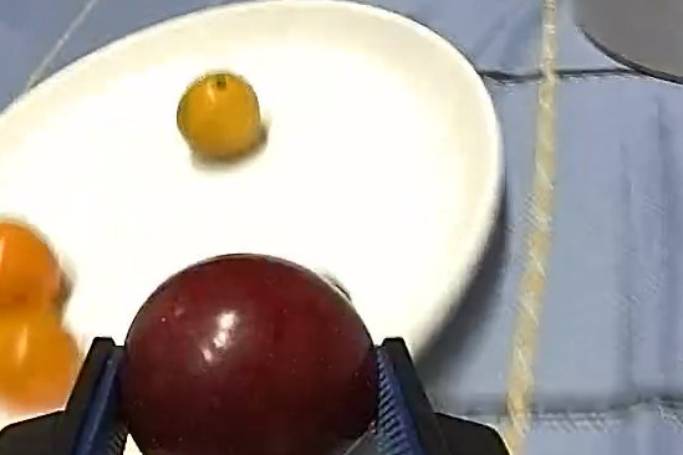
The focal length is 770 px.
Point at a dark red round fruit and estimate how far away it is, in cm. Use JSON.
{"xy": [246, 394], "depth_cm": 10.3}
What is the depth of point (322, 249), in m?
0.285
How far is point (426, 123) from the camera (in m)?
0.298
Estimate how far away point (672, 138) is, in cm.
27.2
